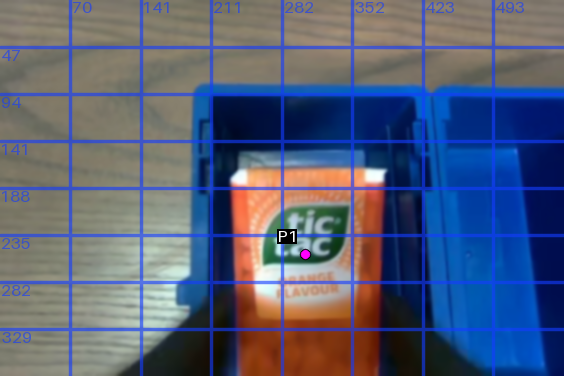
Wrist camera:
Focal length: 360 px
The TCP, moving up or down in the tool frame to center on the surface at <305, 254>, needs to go 21 mm up.
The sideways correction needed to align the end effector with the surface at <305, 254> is 1 mm to the right.
